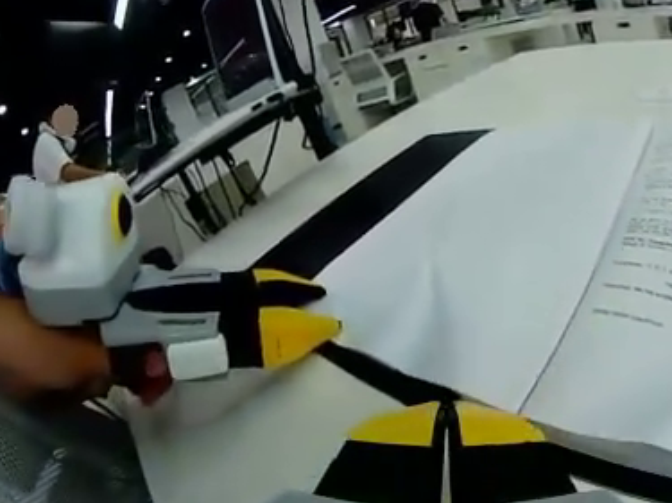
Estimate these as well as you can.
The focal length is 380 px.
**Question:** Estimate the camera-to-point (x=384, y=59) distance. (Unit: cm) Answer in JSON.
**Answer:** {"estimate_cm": 300.2}

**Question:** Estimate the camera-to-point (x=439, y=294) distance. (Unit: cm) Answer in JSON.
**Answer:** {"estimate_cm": 19.0}

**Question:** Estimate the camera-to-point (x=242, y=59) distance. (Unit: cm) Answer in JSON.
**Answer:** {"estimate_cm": 54.9}

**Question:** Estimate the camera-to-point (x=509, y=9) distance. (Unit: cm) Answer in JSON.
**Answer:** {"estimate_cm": 434.1}

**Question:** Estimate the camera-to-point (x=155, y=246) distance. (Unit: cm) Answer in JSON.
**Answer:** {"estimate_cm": 161.0}

